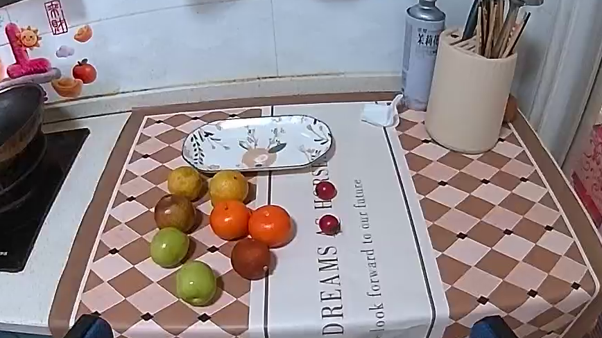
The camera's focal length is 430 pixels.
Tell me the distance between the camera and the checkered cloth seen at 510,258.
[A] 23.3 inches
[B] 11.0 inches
[A] 23.3 inches
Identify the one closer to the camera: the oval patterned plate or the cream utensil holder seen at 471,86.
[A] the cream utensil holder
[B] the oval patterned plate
[A] the cream utensil holder
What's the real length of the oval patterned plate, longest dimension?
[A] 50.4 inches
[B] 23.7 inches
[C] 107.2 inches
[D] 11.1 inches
[D] 11.1 inches
